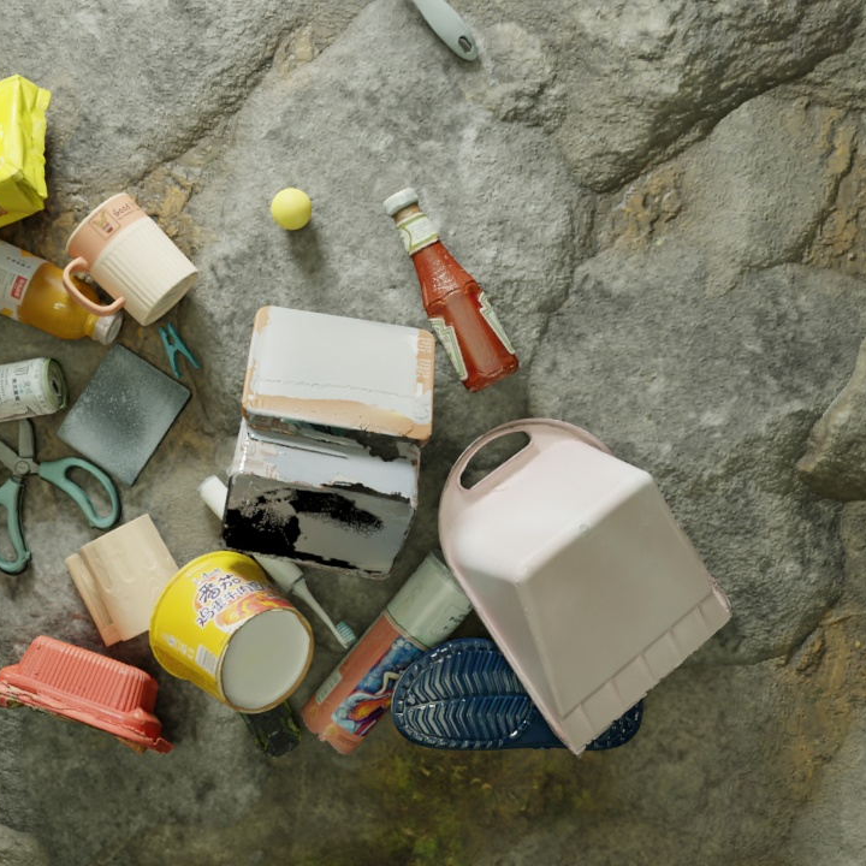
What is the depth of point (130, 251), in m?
1.044
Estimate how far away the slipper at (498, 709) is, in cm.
108.2
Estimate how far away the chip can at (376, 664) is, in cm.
109.8
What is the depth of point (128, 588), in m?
1.088
